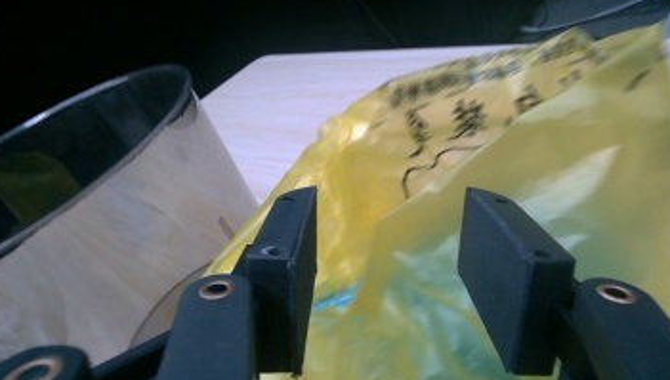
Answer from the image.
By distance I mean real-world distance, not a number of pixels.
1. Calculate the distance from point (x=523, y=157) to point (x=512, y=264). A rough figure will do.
roughly 0.10 metres
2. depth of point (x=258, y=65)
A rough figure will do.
roughly 0.72 metres
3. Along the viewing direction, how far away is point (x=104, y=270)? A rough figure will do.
roughly 0.16 metres
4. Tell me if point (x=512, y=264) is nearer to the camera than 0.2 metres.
yes
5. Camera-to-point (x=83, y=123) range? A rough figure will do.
roughly 0.27 metres
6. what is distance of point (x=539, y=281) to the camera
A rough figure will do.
roughly 0.07 metres
